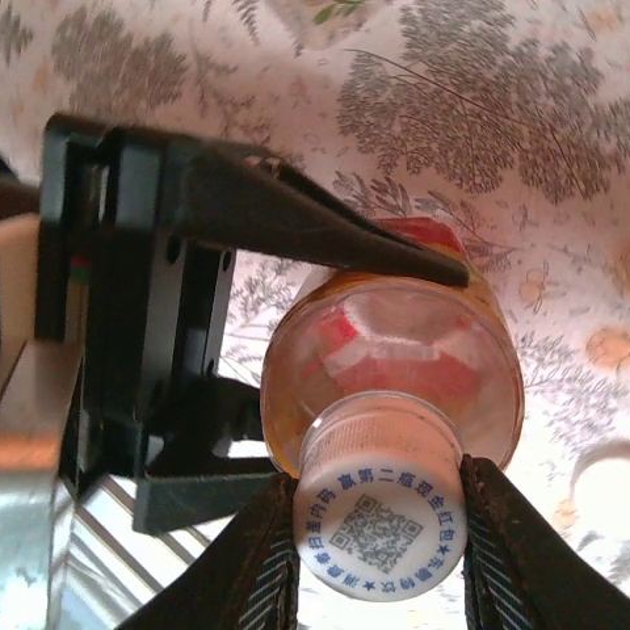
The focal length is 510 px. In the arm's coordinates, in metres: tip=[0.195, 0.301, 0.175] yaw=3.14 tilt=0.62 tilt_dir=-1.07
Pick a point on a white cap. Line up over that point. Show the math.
White cap: pixel (379, 536)
Going straight down, the gripper lands at: (377, 490)
Gap right in the picture ≈ 0.007 m
Gap up in the picture ≈ -0.001 m
Picture right, in the arm's axes = (cos(yaw), sin(yaw)) = (cos(3.14), sin(3.14)) = (-1.000, 0.002)
Picture up, in the arm's axes = (-sin(yaw), cos(yaw)) = (-0.002, -1.000)
Move = gap right * picture right + gap up * picture up = 0.007 * (-1.000, 0.002) + (-0.001) * (-0.002, -1.000) = (-0.007, 0.001) m
New position = tip + move = (0.195, 0.301) + (-0.007, 0.001) = (0.188, 0.302) m
Distance to move = sqrt((-0.007)^2 + 0.001^2) = 0.007 m
Lined up before the move (within 0.02 m)? 0.007 < 0.02, so yes
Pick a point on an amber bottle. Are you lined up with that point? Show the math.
Amber bottle: pixel (391, 353)
Going straight down, the gripper lands at: (377, 490)
Gap right in the picture ≈ -0.004 m
Gap up in the picture ≈ 0.026 m
Picture right, in the arm's axes = (cos(yaw), sin(yaw)) = (cos(3.14), sin(3.14)) = (-1.000, 0.002)
Picture up, in the arm's axes = (-sin(yaw), cos(yaw)) = (-0.002, -1.000)
Move = gap right * picture right + gap up * picture up = -0.004 * (-1.000, 0.002) + 0.026 * (-0.002, -1.000) = (0.004, -0.026) m
New position = tip + move = (0.195, 0.301) + (0.004, -0.026) = (0.199, 0.275) m
Distance to move = sqrt(0.004^2 + (-0.026)^2) = 0.026 m
Lined up (within 0.02 m)? 0.026 >= 0.02, so no
